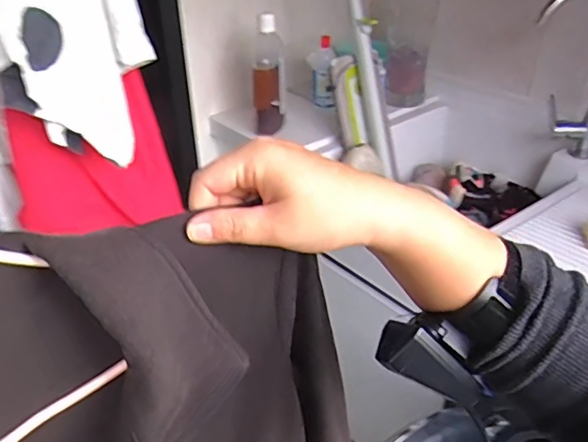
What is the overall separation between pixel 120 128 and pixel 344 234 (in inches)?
20.08

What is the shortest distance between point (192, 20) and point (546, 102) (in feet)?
2.760

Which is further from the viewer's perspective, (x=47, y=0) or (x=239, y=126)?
(x=239, y=126)

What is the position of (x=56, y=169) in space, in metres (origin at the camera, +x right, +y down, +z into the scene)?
(-0.343, -0.074, 0.783)

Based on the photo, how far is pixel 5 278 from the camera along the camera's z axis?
0.258 meters

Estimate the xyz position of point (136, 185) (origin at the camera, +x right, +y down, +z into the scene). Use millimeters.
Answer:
(-245, -54, 845)

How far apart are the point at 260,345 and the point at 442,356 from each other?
0.416 ft

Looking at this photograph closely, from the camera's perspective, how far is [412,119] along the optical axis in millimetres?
1570

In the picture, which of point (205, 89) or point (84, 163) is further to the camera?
point (205, 89)

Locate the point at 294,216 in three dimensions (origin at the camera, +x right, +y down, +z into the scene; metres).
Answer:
(0.000, -0.002, 0.311)

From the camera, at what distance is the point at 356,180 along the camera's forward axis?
12.64 inches

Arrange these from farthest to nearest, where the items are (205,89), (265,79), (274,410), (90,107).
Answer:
(205,89) → (265,79) → (90,107) → (274,410)

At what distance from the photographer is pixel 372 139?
1.323m

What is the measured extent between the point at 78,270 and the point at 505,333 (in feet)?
0.784

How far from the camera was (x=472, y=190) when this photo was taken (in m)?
1.313

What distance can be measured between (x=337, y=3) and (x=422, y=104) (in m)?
0.363

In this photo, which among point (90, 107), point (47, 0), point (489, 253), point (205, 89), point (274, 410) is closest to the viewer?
point (489, 253)

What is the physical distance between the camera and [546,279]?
0.326 meters

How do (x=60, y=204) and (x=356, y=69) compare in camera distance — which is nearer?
(x=60, y=204)

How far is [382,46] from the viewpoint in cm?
147.5

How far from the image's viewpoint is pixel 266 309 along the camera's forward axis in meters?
0.377

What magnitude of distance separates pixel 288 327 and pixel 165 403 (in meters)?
0.126

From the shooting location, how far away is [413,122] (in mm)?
1568
